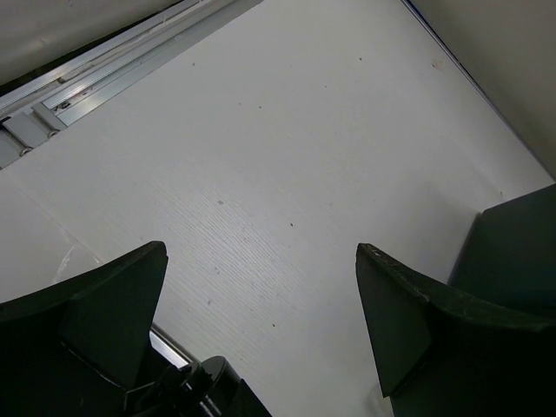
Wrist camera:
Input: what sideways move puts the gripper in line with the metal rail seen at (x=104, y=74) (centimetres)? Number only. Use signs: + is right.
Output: -17.4
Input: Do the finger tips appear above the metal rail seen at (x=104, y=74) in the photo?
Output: no
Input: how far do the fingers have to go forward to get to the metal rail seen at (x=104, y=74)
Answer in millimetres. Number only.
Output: 259
